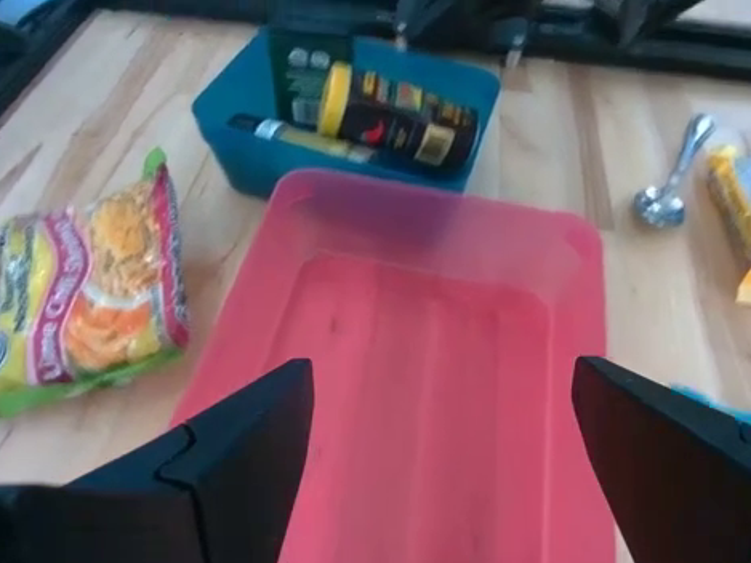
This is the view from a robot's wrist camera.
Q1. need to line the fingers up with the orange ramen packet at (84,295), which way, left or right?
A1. Pretty sure it's left.

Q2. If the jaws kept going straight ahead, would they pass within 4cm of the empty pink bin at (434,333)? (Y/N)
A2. N

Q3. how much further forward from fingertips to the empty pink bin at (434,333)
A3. Something like 7.9in.

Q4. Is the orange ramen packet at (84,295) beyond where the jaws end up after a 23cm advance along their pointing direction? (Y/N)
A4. N

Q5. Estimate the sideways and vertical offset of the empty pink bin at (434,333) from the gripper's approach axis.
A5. Go 0.3in to the right and 3.2in down.

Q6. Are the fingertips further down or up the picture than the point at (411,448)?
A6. In the picture, the fingertips appear further up.

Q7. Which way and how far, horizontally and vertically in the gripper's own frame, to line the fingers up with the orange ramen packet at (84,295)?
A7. Go 7.1in to the left and 1.5in down.

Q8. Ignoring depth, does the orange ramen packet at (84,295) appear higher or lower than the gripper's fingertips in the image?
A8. In the image, the orange ramen packet at (84,295) appears higher than the gripper's fingertips.

